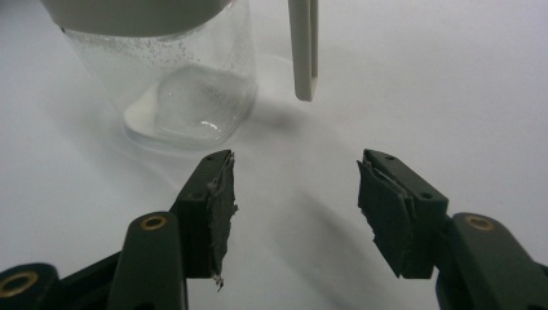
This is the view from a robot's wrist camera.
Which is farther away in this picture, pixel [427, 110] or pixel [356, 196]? Pixel [427, 110]
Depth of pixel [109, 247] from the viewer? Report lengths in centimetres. 12.5 centimeters
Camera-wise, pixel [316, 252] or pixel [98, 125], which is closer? Pixel [316, 252]
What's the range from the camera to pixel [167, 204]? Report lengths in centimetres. 13.7 centimeters
